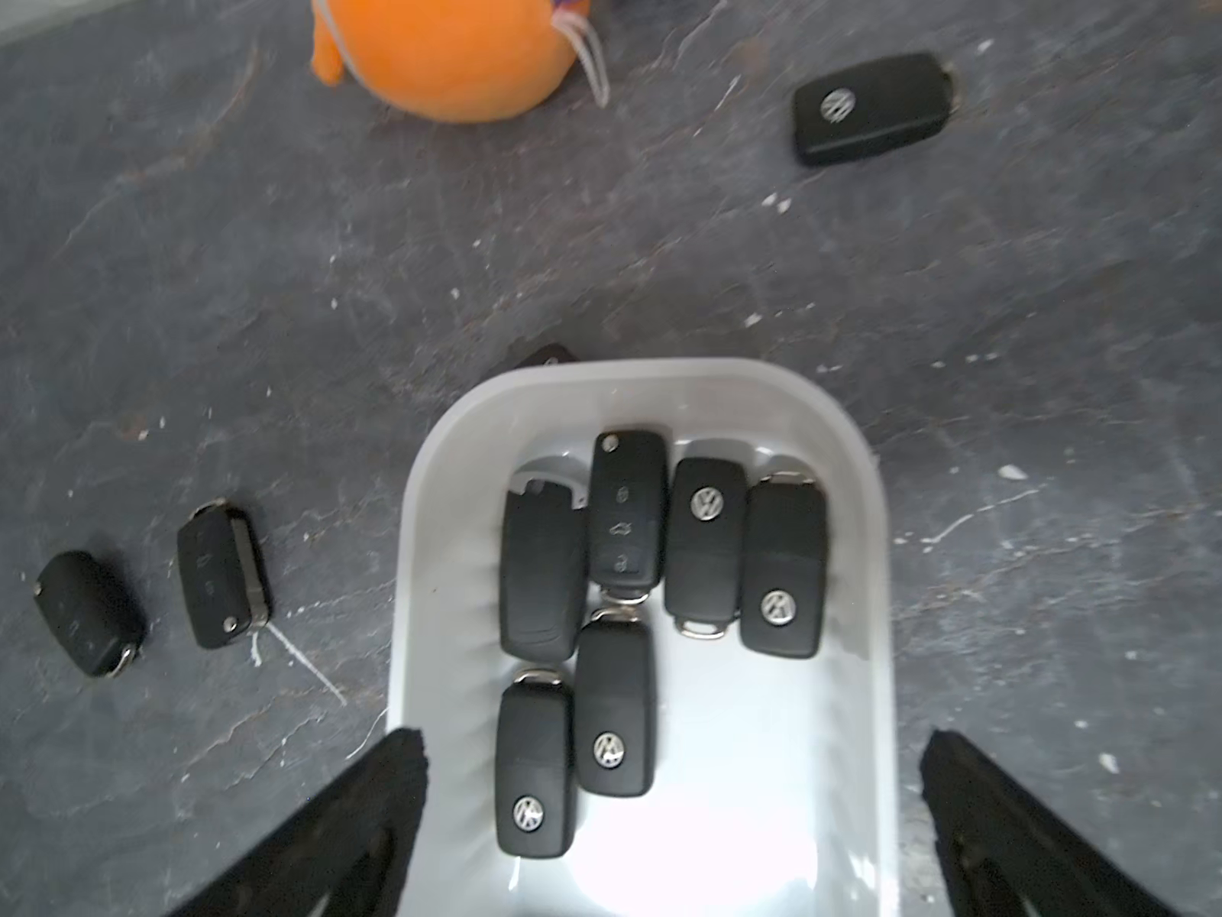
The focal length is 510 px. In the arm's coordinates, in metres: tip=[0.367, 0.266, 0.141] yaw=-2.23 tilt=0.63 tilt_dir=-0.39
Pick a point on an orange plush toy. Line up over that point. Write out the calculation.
Orange plush toy: pixel (450, 55)
Going straight down, the gripper lands at: (738, 637)
Offset right in the image ~ -0.105 m
Offset up in the image ~ 0.209 m
Image right, in the arm's axes = (cos(yaw), sin(yaw)) = (cos(-2.23), sin(-2.23)) = (-0.612, -0.790)
Image up, in the arm's axes = (-sin(yaw), cos(yaw)) = (0.790, -0.612)
Move = offset right * image right + offset up * image up = -0.105 * (-0.612, -0.790) + 0.209 * (0.790, -0.612) = (0.229, -0.045) m
Target = tip + move = (0.367, 0.266) + (0.229, -0.045) = (0.596, 0.221) m
Distance to move = sqrt(0.229**2 + (-0.045)**2) = 0.233 m
Already lined up (within 0.02 m)? 0.233 >= 0.02, so no
